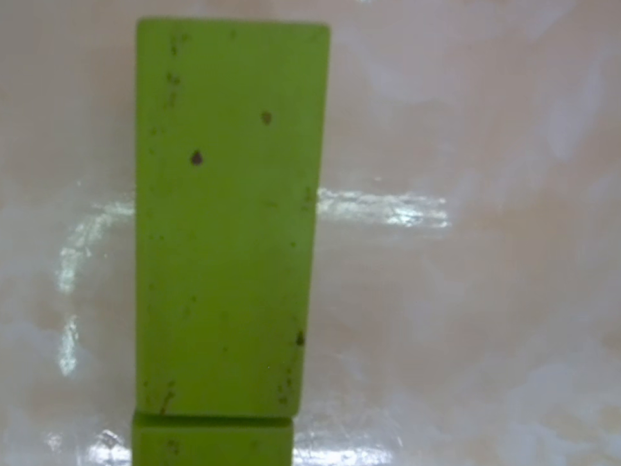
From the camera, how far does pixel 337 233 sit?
0.337 ft

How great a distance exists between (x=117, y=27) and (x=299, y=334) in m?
0.069

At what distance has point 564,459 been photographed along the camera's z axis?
0.409ft

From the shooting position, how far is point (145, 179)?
2.51 inches

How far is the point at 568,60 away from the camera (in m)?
0.109

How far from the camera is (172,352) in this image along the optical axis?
2.64 inches

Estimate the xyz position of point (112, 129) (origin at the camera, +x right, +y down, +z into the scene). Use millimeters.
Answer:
(-43, -21, 88)

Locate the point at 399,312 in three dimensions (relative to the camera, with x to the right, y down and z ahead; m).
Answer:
(0.020, 0.018, 0.109)

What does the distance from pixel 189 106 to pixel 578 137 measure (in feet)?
0.292

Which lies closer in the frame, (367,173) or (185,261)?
(185,261)

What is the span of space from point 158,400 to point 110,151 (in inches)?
2.04

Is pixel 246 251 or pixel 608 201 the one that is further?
pixel 608 201

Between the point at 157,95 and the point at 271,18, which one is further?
the point at 271,18

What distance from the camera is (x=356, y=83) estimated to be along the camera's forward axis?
9.9cm

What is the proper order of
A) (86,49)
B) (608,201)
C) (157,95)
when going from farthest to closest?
1. (608,201)
2. (86,49)
3. (157,95)

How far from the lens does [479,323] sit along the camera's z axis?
0.114 m

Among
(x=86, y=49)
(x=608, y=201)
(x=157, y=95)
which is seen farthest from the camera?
(x=608, y=201)

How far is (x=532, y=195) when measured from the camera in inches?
4.40

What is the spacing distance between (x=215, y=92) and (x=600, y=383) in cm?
11.6

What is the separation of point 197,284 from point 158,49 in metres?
0.034

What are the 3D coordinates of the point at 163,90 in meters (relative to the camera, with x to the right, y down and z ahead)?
(-0.022, -0.020, 0.063)

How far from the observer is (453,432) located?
11.7cm

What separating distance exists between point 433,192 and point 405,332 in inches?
1.23
